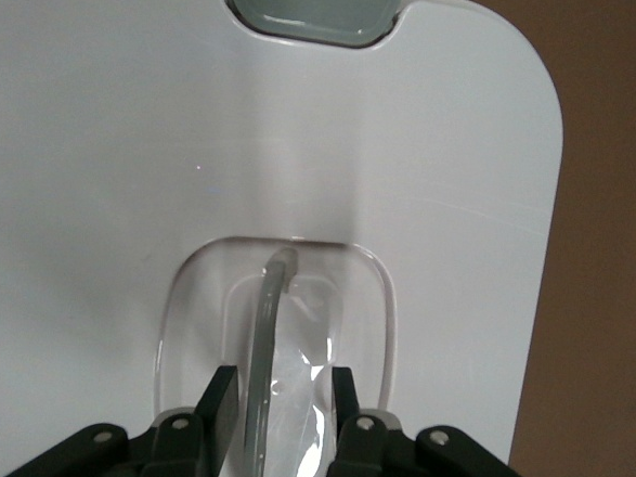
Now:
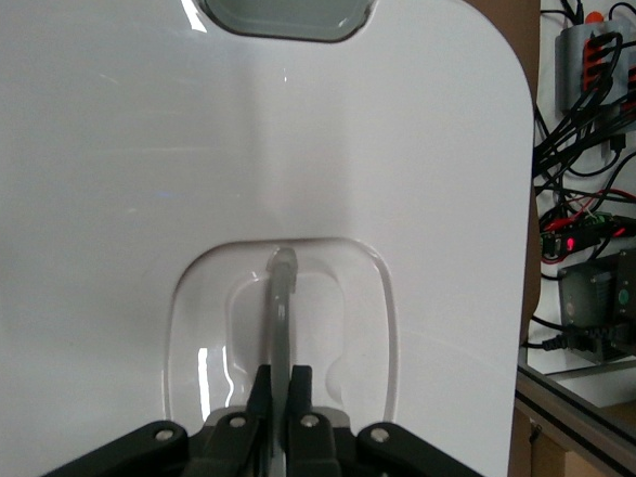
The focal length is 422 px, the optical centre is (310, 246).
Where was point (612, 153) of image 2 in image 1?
out of view
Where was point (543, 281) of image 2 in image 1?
out of view
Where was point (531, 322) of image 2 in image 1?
out of view
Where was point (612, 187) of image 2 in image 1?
out of view
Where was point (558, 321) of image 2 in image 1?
out of view
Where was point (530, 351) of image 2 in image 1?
out of view
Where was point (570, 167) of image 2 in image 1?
out of view
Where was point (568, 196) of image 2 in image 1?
out of view
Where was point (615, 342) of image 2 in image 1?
out of view
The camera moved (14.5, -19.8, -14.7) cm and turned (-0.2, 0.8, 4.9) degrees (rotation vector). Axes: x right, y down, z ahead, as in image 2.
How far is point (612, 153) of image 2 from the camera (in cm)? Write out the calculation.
Same point in image 1: out of view, so can't triangulate
Estimated depth ≈ 53.7 cm
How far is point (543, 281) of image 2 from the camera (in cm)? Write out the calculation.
Same point in image 1: out of view, so can't triangulate
Estimated depth ≈ 55.1 cm
